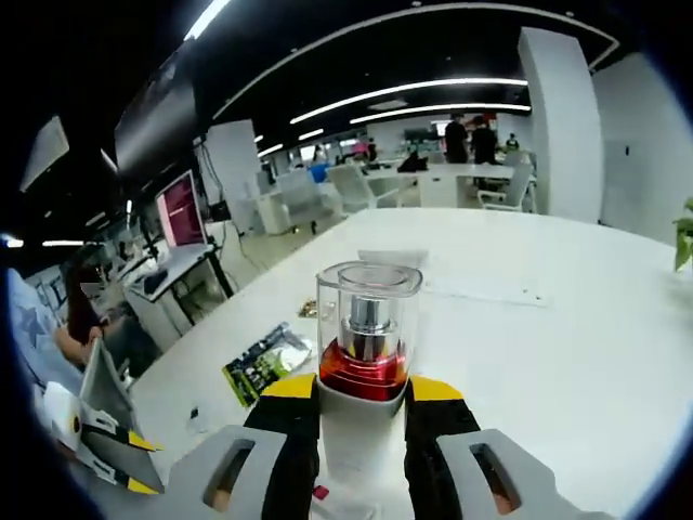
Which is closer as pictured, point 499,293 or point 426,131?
point 499,293

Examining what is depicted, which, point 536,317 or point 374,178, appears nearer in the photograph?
point 536,317

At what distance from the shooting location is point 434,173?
2.037m

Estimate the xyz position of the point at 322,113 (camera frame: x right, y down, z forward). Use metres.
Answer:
(-0.887, -3.601, 4.259)

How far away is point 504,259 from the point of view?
0.482 meters

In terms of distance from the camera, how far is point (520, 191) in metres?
1.375

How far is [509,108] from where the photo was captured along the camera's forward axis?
3.039m

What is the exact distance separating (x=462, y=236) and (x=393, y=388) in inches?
25.04

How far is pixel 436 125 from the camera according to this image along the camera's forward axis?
3950 mm

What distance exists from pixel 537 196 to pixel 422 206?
1.496 metres

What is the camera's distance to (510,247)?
52.7cm

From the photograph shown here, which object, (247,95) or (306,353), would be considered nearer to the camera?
(306,353)

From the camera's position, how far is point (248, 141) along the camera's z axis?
3.684 metres

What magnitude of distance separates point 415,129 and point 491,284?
4.968 meters

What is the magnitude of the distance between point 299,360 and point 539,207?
114.05 inches

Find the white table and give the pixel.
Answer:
(563, 325)

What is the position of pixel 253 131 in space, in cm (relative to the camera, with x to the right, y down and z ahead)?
(-221.4, -288.9, 370.9)

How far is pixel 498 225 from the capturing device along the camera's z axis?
665mm
